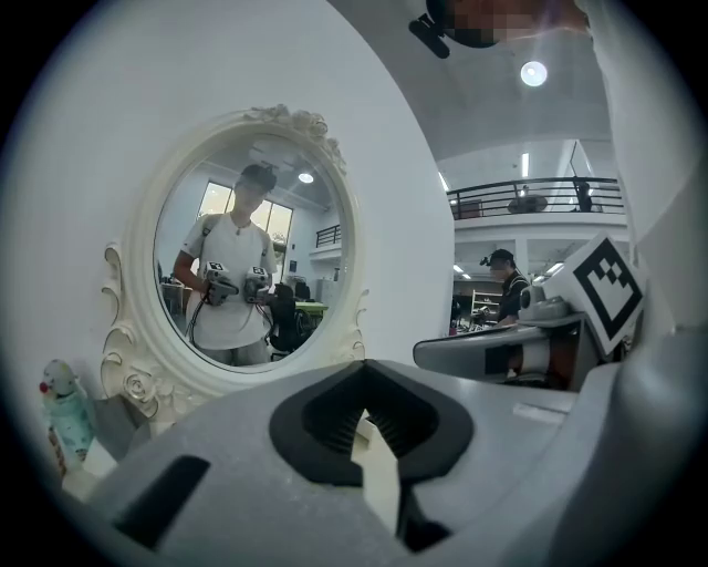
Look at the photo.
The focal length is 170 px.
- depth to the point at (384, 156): 62 cm
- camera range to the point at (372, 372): 9 cm
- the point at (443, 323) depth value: 138 cm
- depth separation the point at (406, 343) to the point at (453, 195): 256 cm
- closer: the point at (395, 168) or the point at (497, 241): the point at (395, 168)
